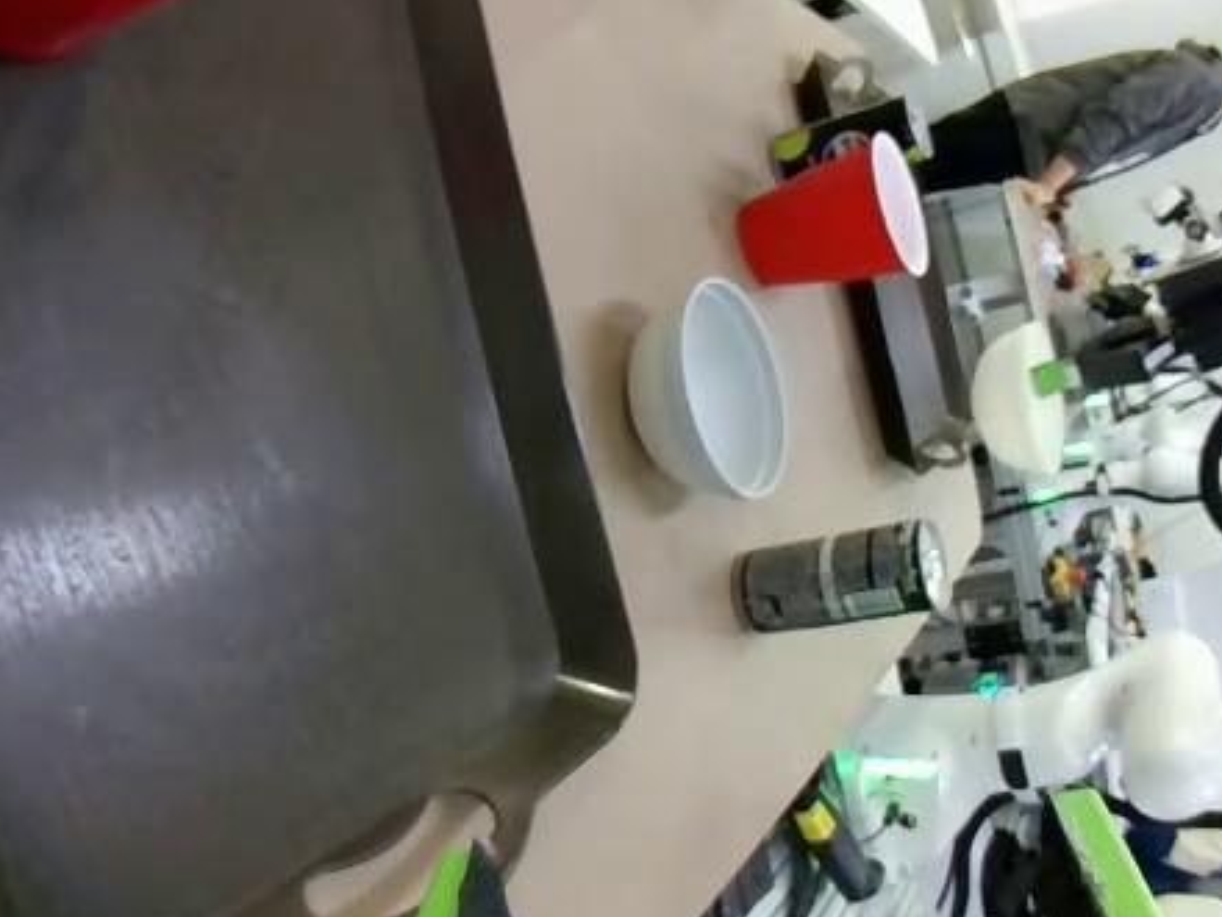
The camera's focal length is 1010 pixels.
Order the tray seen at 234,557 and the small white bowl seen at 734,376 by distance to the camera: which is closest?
The tray
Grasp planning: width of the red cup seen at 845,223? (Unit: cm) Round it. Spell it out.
Seven centimetres
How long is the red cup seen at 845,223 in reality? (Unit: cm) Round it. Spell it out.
Twelve centimetres
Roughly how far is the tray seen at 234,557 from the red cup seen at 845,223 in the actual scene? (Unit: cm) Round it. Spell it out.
Forty-one centimetres
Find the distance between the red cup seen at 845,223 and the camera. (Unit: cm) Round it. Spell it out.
Fifty-eight centimetres
